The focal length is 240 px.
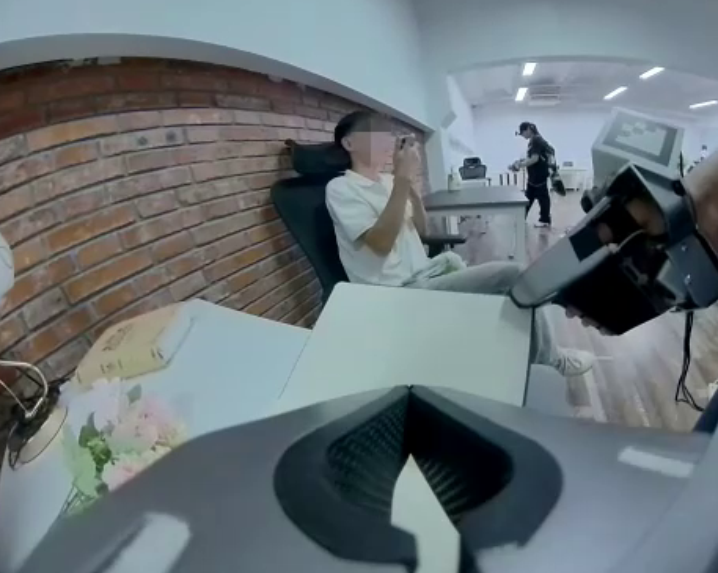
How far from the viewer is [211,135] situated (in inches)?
24.59

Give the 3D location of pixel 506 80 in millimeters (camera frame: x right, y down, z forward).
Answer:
(2865, -4329, 3246)

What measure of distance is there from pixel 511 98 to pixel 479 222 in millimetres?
3290

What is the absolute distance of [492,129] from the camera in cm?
404.6

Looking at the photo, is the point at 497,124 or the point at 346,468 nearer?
the point at 346,468

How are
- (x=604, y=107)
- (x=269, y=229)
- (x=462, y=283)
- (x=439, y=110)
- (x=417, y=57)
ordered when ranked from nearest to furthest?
(x=462, y=283) < (x=269, y=229) < (x=417, y=57) < (x=439, y=110) < (x=604, y=107)

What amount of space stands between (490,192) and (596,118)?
4.922 metres

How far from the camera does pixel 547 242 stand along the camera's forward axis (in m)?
2.378

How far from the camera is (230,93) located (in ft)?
2.078

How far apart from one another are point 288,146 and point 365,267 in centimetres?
59.2

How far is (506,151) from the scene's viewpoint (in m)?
4.039

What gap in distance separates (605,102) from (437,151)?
4613 millimetres

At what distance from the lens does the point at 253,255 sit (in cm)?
81.4

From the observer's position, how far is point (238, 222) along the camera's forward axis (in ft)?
2.465

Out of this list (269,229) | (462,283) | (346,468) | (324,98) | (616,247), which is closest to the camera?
(346,468)

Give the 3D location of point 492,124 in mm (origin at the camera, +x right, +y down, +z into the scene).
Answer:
(2834, -3641, 4008)

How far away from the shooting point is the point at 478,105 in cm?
395.2

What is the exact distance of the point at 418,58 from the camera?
70.03 inches

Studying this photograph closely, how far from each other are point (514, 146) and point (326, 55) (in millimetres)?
5128

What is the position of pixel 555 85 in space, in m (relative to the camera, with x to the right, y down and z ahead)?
(3.859, -4.229, 2.818)

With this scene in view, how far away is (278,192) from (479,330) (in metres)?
0.839

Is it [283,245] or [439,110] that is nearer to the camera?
[283,245]

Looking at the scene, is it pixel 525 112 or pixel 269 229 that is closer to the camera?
pixel 269 229
